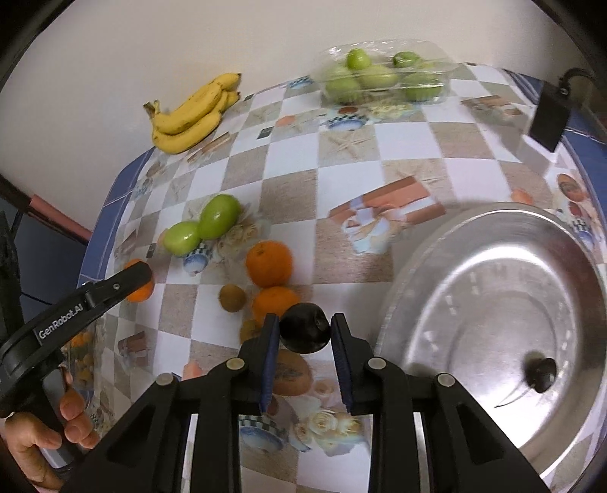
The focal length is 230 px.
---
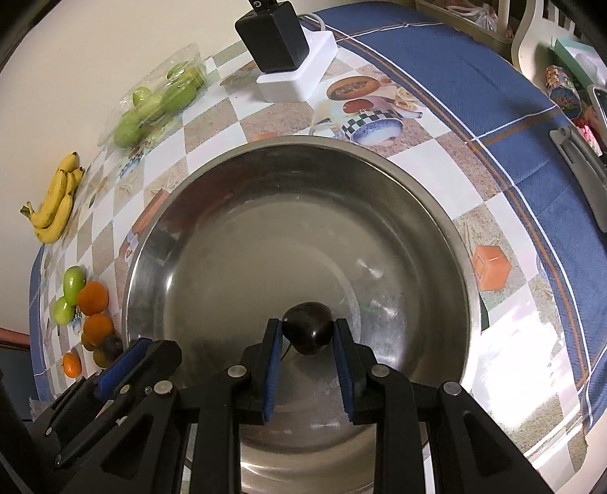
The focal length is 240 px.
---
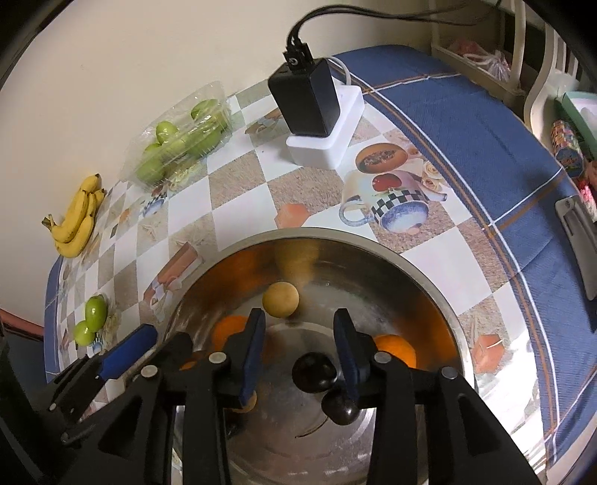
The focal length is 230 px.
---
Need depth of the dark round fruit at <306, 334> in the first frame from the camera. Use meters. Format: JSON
{"answer_m": 0.112}

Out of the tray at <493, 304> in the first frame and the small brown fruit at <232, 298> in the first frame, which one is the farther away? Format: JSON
{"answer": "small brown fruit"}

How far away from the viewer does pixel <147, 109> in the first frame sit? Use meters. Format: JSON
{"answer_m": 0.318}

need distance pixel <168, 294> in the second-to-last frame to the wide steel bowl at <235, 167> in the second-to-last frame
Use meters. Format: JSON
{"answer_m": 0.110}

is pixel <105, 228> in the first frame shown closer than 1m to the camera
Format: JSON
{"answer": true}

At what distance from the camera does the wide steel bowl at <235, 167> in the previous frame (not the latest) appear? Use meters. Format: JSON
{"answer_m": 0.156}

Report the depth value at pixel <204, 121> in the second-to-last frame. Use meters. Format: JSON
{"answer_m": 0.231}

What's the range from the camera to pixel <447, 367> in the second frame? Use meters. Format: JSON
{"answer_m": 0.090}

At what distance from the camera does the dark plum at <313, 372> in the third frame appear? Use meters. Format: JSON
{"answer_m": 0.126}

